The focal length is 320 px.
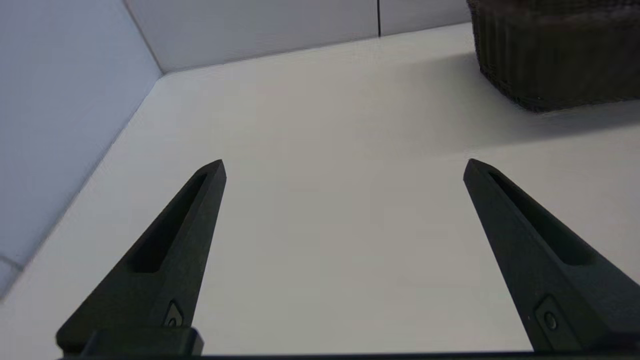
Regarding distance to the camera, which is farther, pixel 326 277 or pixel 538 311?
pixel 326 277

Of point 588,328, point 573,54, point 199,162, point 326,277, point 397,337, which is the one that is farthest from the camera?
point 199,162

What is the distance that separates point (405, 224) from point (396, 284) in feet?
0.185

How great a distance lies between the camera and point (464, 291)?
8.98 inches

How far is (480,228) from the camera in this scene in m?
0.262

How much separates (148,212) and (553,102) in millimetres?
439

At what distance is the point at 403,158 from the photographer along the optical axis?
1.100ft

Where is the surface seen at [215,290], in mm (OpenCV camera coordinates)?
(-89, 86, 262)

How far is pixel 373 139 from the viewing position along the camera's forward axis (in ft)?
1.201

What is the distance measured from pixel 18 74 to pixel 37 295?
23.3cm

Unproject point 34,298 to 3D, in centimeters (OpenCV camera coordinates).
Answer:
(-26.0, 10.2, 28.6)

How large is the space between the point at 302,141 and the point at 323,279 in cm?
18.3

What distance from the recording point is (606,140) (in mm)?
308

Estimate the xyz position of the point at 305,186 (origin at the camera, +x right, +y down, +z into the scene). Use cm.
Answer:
(-2.0, 0.2, 33.1)

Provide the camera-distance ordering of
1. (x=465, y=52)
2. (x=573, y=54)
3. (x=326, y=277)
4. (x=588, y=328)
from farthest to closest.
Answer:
(x=465, y=52), (x=573, y=54), (x=326, y=277), (x=588, y=328)

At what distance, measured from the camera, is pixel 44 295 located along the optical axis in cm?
28.6

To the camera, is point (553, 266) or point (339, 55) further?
point (339, 55)

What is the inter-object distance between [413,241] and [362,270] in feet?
0.161

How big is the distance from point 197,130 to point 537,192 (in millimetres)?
405

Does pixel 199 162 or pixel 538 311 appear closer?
pixel 538 311

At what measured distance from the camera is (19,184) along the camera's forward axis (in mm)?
325

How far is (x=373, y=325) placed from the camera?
0.728 ft

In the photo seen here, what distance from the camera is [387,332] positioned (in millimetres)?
217
